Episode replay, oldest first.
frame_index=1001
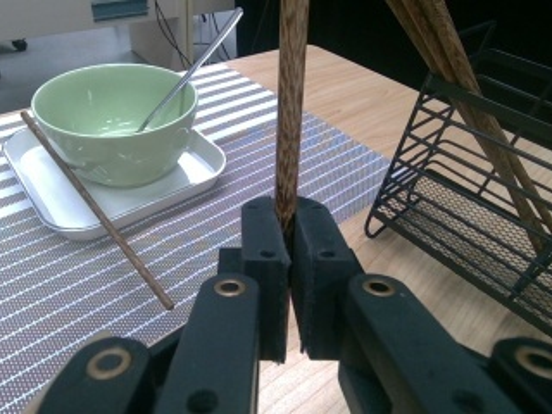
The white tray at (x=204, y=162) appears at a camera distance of 332 millimeters.
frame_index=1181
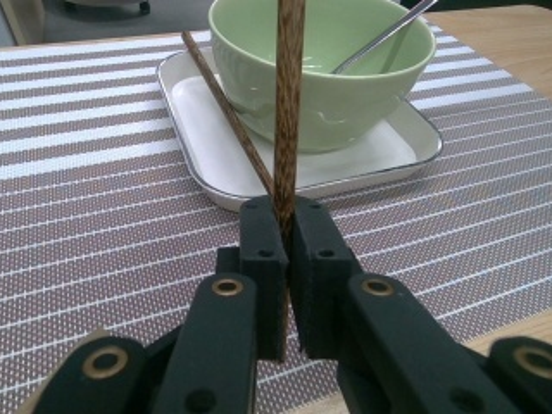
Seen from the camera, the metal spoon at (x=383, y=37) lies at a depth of 226 millimeters.
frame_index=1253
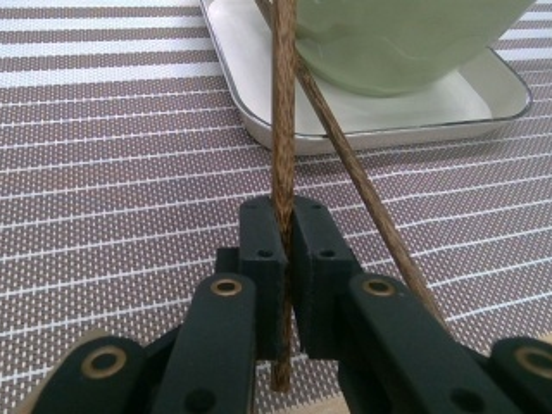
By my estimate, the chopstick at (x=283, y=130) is 95 millimeters from the camera.
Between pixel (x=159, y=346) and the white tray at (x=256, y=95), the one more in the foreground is pixel (x=159, y=346).
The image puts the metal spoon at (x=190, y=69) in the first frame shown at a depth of 308 millimeters.
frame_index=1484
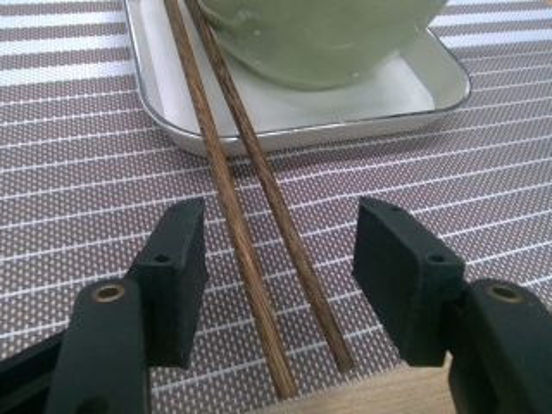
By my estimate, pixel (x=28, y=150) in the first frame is 311 millimeters from the camera.
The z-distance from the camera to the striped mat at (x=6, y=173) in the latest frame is 132 millimeters.
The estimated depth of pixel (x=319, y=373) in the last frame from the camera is 116 millimeters.
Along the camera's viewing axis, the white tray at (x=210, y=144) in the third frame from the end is 224 millimeters out.
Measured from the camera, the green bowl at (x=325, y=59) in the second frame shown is 257 millimeters away.
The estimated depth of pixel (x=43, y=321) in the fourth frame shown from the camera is 108 millimeters.
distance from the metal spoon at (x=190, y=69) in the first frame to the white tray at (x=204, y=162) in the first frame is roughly 80 millimeters
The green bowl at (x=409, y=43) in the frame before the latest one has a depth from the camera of 154 millimeters.
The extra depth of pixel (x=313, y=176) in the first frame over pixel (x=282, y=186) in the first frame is 245 millimeters.
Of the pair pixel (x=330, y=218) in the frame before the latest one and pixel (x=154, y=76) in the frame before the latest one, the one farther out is pixel (x=154, y=76) in the frame before the latest one.
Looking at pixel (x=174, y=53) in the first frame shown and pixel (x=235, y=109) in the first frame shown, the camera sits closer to pixel (x=235, y=109) in the first frame shown.
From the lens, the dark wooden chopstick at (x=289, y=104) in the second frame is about 92 millimeters away.
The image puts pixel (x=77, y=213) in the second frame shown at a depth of 181 millimeters.
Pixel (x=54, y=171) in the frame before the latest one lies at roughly 138 millimeters from the camera.
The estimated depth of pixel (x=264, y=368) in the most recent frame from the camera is 113 millimeters.
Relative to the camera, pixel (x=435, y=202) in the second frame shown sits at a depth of 220 millimeters.
